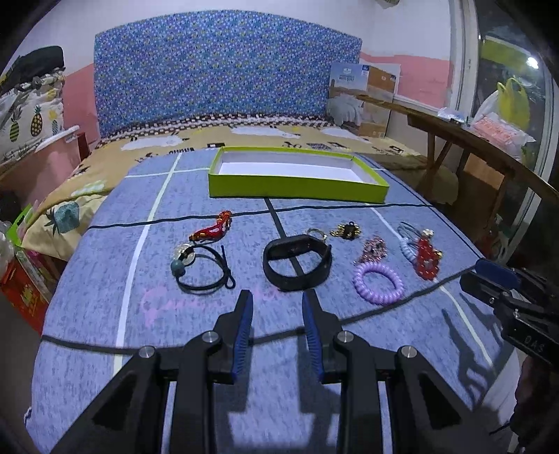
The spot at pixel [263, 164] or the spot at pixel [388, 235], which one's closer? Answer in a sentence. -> It looks like the spot at pixel [388, 235] is nearer.
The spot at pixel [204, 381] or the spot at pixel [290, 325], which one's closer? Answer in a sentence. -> It looks like the spot at pixel [204, 381] is nearer.
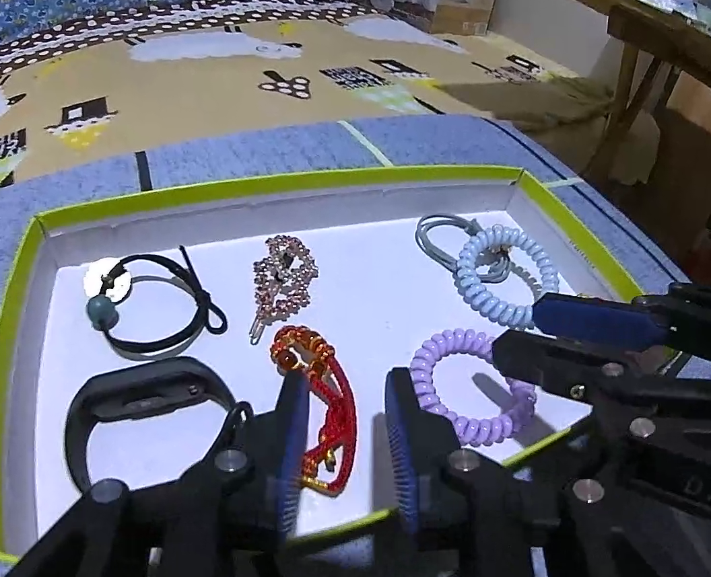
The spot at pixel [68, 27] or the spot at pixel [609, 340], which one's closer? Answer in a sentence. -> It looks like the spot at pixel [609, 340] is nearer.
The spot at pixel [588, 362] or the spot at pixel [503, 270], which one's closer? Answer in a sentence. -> It looks like the spot at pixel [588, 362] is nearer.
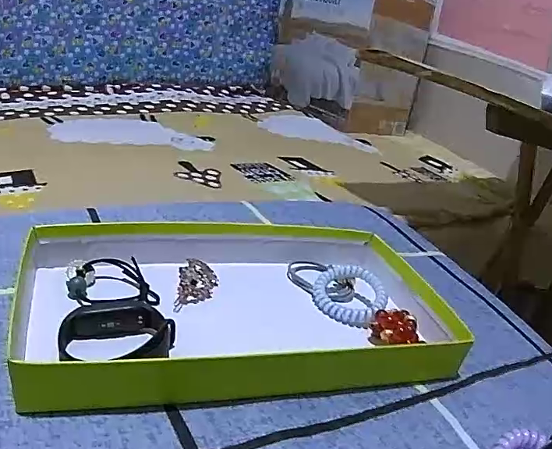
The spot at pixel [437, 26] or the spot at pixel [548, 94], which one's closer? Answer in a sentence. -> It looks like the spot at pixel [548, 94] is nearer.
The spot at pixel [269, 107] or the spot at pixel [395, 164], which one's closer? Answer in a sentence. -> It looks like the spot at pixel [395, 164] is nearer.
